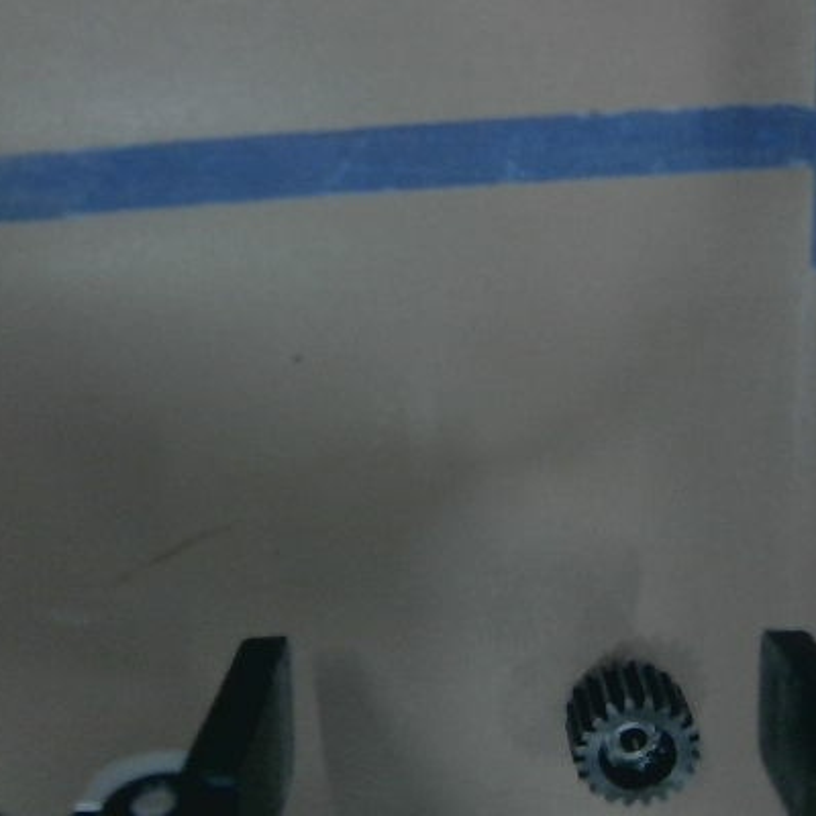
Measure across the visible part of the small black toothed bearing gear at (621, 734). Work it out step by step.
Physical size ≈ 2.2 cm
Edges: (570, 746), (693, 718)
Apparent size = √((693 − 570)² + (746 − 718)²) = 126 px
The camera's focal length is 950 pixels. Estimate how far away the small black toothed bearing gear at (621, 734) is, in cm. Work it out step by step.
Distance from the camera = focal length × physical size / apparent size = 950 × 2.2 / 126 = 16.6 cm
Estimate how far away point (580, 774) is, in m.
0.164
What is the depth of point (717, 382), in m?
0.156
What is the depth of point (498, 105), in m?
0.144
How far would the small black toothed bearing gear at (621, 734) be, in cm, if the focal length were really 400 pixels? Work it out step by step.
Distance from the camera = focal length × physical size / apparent size = 400 × 2.2 / 126 = 7.0 cm
